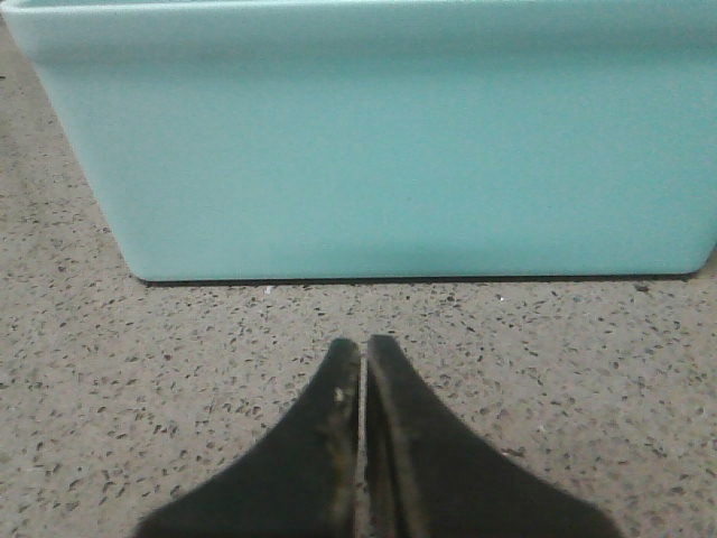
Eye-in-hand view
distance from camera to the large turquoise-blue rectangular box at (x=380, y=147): 18 cm
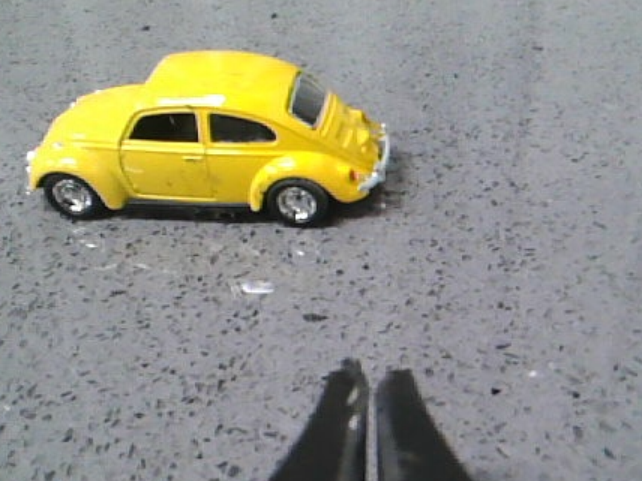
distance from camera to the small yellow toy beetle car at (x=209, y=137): 21 cm
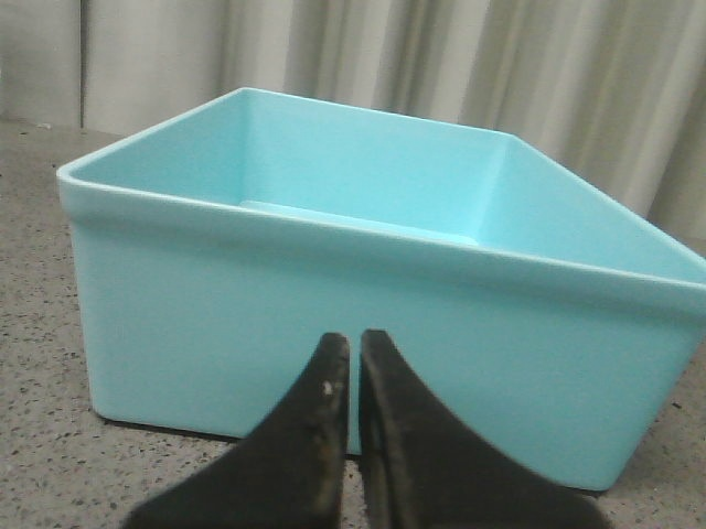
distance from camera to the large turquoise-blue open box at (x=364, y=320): 20 cm
